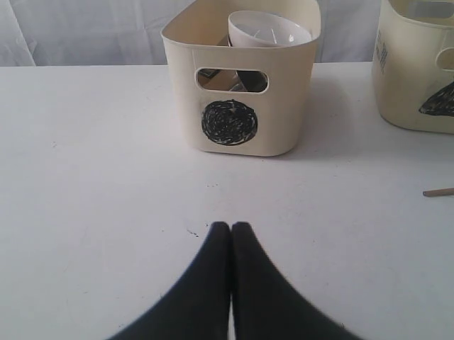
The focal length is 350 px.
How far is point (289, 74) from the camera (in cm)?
36.3
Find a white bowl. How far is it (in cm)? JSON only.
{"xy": [252, 28], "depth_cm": 47.9}
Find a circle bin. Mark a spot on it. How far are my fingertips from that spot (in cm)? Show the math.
Where the fingertips would meet: pixel (230, 247), depth ≈ 12.0 cm
Circle bin: pixel (229, 122), depth ≈ 40.5 cm
Forward = object depth - fingertip depth = 40.5 - 12.0 = 28.5 cm
Right of the fingertips ≈ 0.3 cm
Down from the fingertips ≈ -6.9 cm
Distance = sqrt(forward^2 + right^2 + down^2) = sqrt(28.5^2 + 0.3^2 + (-6.9)^2) = 29.3 cm
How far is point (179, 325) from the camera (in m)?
0.063
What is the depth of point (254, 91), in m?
0.390
